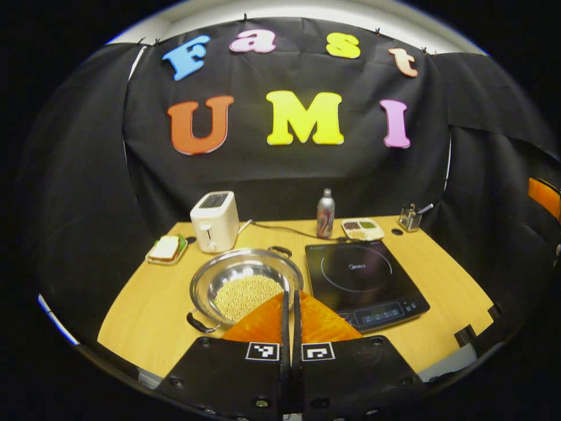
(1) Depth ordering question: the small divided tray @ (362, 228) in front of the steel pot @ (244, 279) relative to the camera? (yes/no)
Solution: No
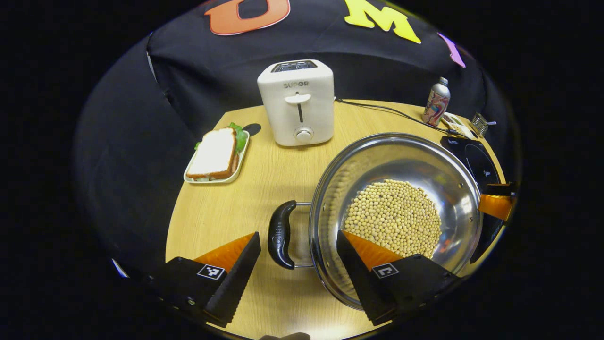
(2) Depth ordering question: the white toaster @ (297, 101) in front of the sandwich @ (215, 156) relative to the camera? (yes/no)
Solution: Yes
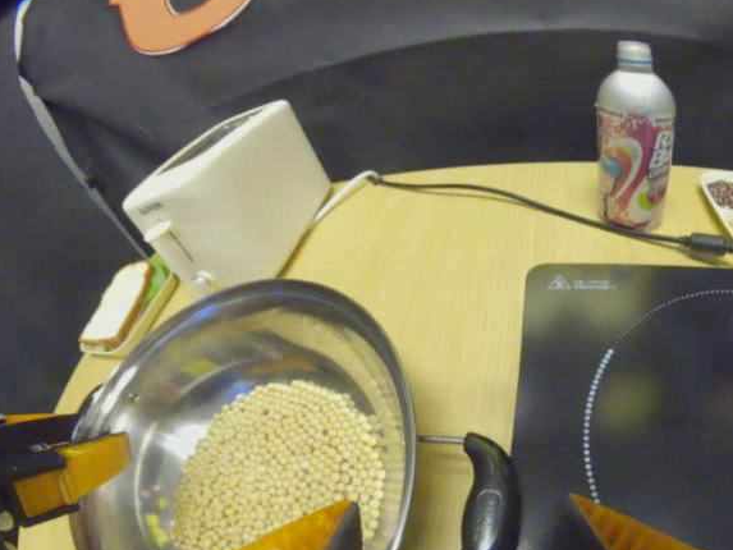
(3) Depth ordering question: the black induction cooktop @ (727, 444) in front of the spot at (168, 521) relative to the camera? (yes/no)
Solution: Yes
